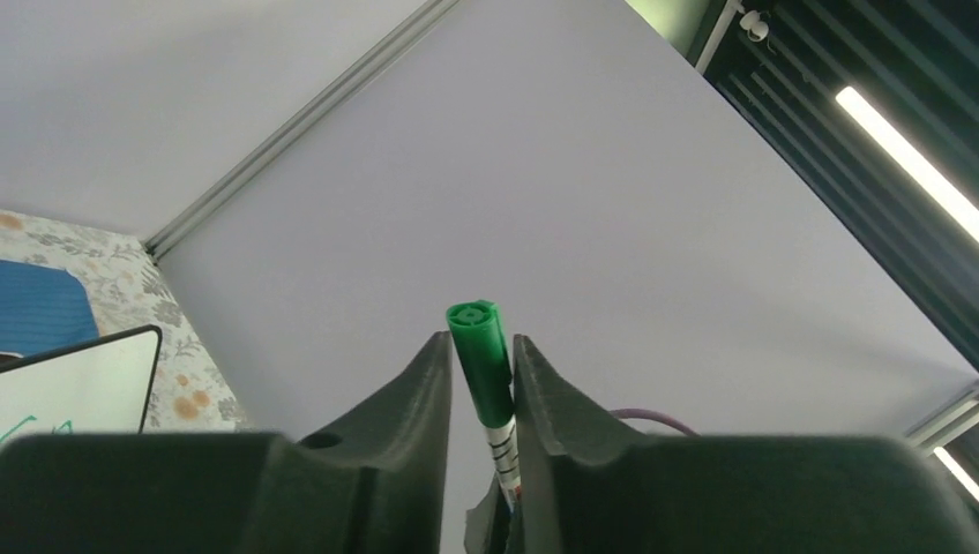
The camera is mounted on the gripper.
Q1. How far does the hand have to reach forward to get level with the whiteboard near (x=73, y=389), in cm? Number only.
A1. 10.6

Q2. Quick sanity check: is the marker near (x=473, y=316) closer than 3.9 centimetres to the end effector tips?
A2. yes

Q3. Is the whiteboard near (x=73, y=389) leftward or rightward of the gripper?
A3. left

